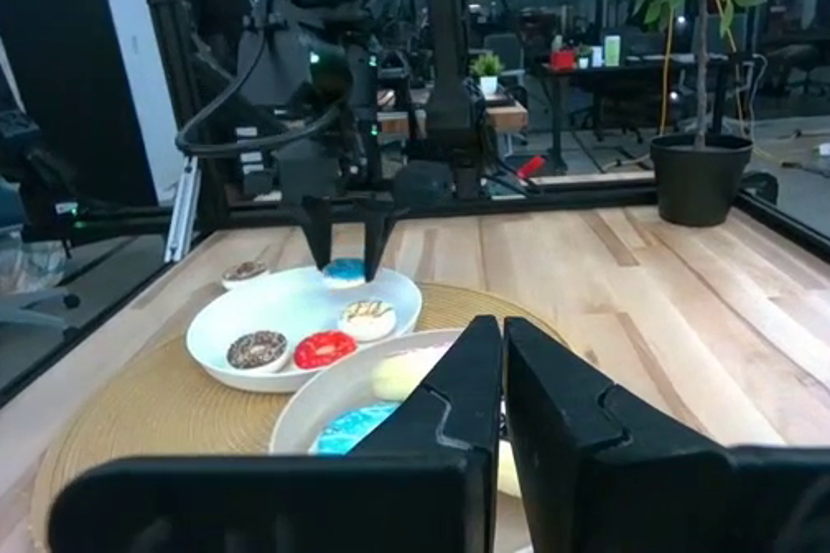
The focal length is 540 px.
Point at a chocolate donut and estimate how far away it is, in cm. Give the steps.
Position in the image: (257, 348)
Edges: (228, 357), (285, 342)
Apparent size = √((285 − 228)² + (357 − 342)²) = 59 px
Actual size ≈ 4.4 cm
Distance from the camera = focal length × actual size ÷ apparent size = 540 × 4.4 ÷ 59 = 40.3 cm
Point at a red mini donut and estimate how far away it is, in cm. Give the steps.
Position in the image: (326, 346)
Edges: (296, 361), (349, 335)
Apparent size = √((349 − 296)² + (361 − 335)²) = 59 px
Actual size ≈ 4.4 cm
Distance from the camera = focal length × actual size ÷ apparent size = 540 × 4.4 ÷ 59 = 40.3 cm
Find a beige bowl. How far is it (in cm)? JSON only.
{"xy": [338, 390], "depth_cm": 35.2}
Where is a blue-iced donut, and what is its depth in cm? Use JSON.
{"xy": [331, 440], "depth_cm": 28.4}
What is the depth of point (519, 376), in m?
0.086
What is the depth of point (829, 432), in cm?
32.3
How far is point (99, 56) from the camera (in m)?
1.996
